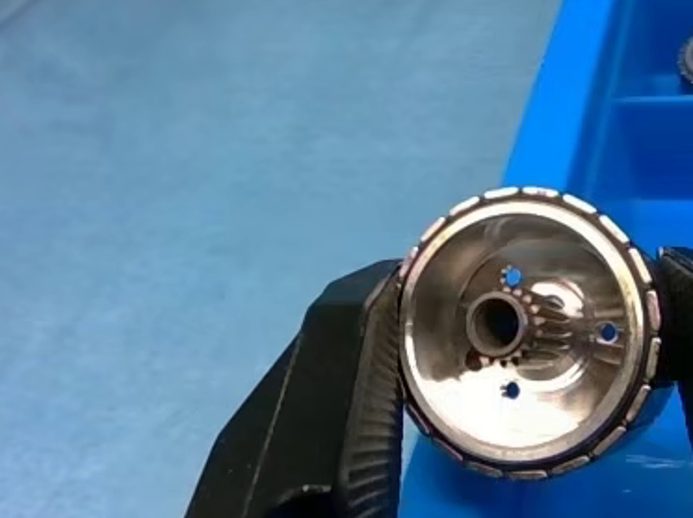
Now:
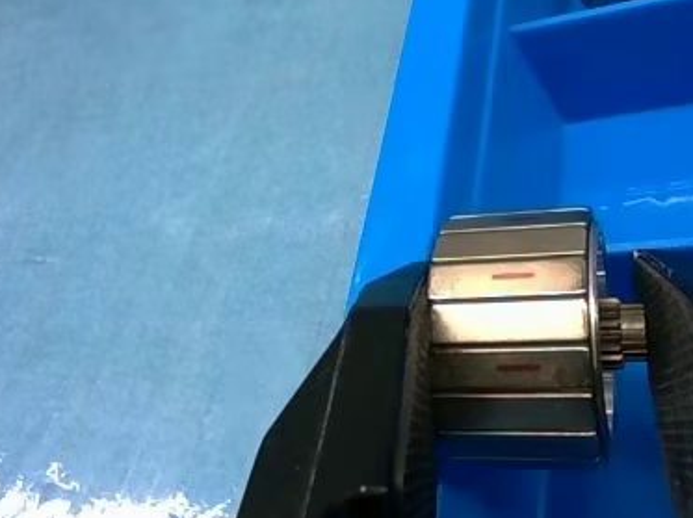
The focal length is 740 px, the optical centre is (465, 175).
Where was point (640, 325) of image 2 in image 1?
on the gripper
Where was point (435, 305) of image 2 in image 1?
on the gripper
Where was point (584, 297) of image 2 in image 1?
moved
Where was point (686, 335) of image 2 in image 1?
on the gripper
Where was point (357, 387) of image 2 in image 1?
on the gripper
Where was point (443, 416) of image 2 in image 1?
on the gripper
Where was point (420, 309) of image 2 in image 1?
on the gripper
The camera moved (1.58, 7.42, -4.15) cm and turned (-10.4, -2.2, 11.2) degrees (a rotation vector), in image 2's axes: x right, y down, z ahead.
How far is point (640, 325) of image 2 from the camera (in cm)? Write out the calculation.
Same point in image 1: it moves with the camera, so can't triangulate
Estimated depth ≈ 9.6 cm
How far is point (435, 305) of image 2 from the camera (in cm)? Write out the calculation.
Same point in image 1: it moves with the camera, so can't triangulate
Estimated depth ≈ 9.4 cm
